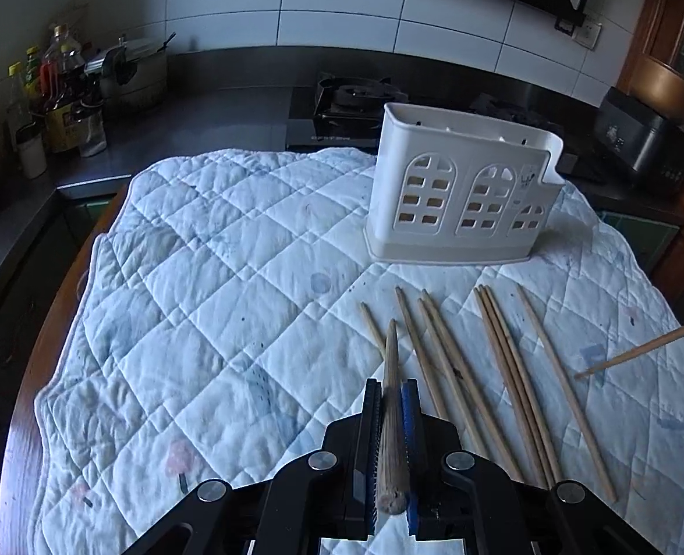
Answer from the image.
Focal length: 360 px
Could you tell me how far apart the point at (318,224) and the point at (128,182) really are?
32.1 centimetres

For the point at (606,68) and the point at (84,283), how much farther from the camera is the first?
54.8 centimetres

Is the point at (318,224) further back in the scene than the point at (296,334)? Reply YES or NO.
YES

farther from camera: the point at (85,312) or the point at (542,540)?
The point at (85,312)

